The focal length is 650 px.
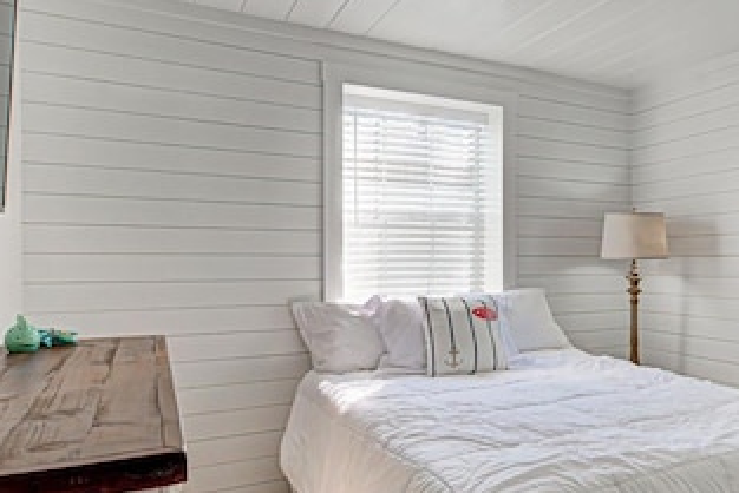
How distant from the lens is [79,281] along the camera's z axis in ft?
10.0

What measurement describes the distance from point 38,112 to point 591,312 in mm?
2978

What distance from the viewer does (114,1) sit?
10.3 feet

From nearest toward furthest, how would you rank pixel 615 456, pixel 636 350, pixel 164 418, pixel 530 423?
pixel 164 418 → pixel 615 456 → pixel 530 423 → pixel 636 350

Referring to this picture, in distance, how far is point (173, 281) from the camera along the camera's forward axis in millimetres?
3160

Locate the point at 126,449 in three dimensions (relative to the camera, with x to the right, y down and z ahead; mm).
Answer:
(-310, 274, 943)

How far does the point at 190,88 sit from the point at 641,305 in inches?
111

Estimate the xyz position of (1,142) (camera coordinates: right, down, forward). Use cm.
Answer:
(-95, -27, 204)

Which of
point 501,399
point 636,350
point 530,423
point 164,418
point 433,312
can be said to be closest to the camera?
point 164,418

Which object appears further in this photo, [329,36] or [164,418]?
[329,36]

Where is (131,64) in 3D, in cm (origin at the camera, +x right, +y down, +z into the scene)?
(-97, -77, 317)

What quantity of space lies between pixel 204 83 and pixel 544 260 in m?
2.01

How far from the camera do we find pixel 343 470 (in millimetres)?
2168

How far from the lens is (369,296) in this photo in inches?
138

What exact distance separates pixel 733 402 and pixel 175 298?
7.86 ft

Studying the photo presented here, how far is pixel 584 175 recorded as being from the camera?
391 centimetres

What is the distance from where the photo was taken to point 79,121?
3.10 meters

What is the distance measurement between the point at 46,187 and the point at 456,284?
1957mm

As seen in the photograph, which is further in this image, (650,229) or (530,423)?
(650,229)

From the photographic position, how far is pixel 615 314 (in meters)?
3.95

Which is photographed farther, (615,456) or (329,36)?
(329,36)

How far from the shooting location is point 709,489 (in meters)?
1.47

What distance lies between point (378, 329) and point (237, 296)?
68 cm
